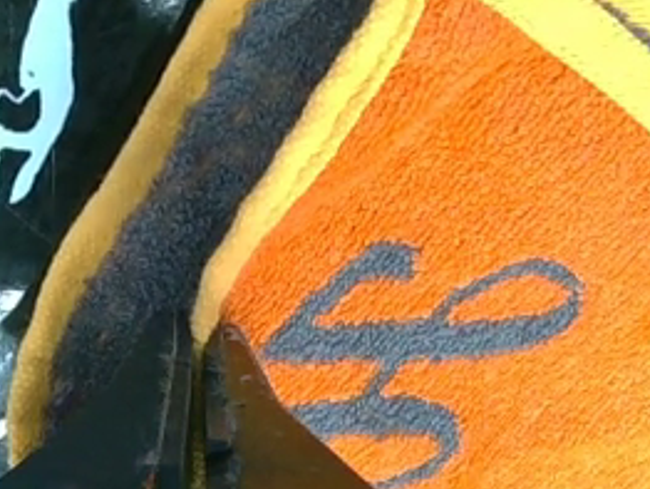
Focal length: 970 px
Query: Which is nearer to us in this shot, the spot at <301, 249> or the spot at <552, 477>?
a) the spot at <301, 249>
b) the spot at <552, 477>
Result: a) the spot at <301, 249>
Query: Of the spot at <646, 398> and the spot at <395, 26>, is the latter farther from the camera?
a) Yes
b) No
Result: b) No
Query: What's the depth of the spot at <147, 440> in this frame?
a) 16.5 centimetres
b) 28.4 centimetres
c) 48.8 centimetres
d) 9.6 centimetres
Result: d) 9.6 centimetres
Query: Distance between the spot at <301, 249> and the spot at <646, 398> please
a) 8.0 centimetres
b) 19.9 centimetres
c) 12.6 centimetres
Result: a) 8.0 centimetres
